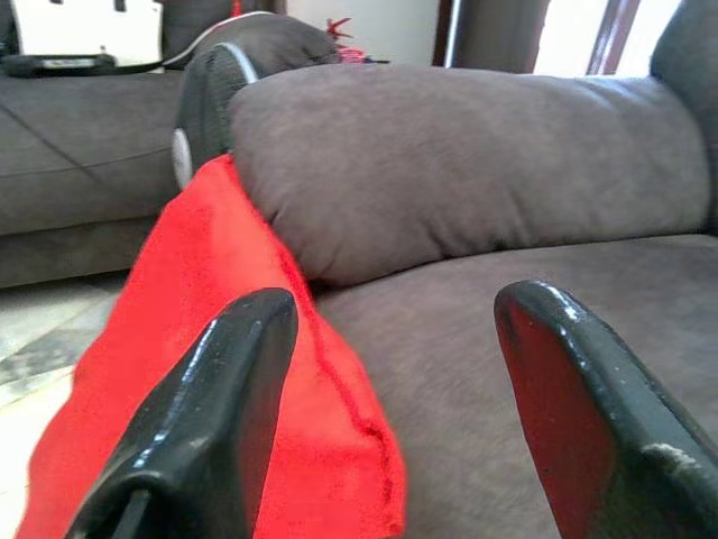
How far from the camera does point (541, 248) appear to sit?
44.0 centimetres

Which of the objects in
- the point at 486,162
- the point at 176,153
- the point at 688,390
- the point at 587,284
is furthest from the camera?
the point at 176,153

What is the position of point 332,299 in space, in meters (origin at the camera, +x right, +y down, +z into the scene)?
(-0.021, 0.031, 0.386)

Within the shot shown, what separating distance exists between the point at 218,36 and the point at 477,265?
3.056ft

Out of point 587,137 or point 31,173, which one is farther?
point 31,173

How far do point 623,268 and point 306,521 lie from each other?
1.138ft

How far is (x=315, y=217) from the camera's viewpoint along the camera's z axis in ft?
1.238

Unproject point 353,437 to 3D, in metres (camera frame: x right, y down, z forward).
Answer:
(-0.002, 0.080, 0.210)

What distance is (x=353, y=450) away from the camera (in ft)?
0.670

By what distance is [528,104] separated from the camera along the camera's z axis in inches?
19.08

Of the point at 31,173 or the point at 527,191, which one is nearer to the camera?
the point at 527,191

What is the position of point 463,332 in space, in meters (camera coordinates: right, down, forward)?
(0.075, 0.049, 0.322)

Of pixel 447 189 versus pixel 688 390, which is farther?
pixel 447 189

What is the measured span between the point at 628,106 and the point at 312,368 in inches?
20.29

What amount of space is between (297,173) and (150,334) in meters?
0.176

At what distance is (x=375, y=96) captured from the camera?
1.425 feet

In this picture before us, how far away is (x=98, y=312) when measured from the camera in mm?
986

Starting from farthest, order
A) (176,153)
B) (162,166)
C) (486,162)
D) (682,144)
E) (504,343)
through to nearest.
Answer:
(162,166), (176,153), (682,144), (486,162), (504,343)

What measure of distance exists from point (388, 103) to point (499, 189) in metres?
0.133

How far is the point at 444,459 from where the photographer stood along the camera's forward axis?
0.239 m

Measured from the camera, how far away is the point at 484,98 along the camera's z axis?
469 mm

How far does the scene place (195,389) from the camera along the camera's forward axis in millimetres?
63

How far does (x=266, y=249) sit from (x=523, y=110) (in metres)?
0.315
